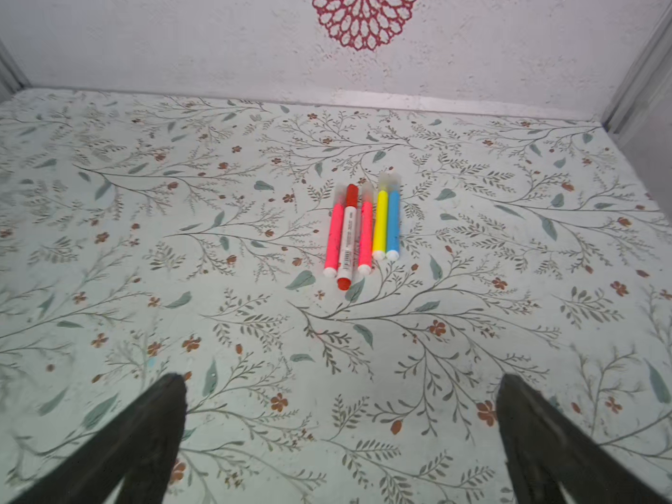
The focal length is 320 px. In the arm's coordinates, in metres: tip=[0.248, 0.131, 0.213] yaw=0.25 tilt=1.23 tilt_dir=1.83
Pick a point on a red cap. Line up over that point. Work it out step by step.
Red cap: at (351, 193)
Where the gripper would land: (351, 480)
Offset right in the image ≈ 0.010 m
Offset up in the image ≈ 0.280 m
Image right, in the arm's axes = (cos(yaw), sin(yaw)) = (cos(0.25), sin(0.25)) = (0.969, 0.247)
Image up, in the arm's axes = (-sin(yaw), cos(yaw)) = (-0.247, 0.969)
Move = offset right · image right + offset up · image up = 0.010 · (0.969, 0.247) + 0.280 · (-0.247, 0.969) = (-0.059, 0.274) m
Target = tip + move = (0.248, 0.131) + (-0.059, 0.274) = (0.189, 0.405) m
Length of the move = √((-0.059)² + 0.274²) = 0.280 m
Lined up already (within 0.02 m)? 0.280 ≥ 0.02, so no
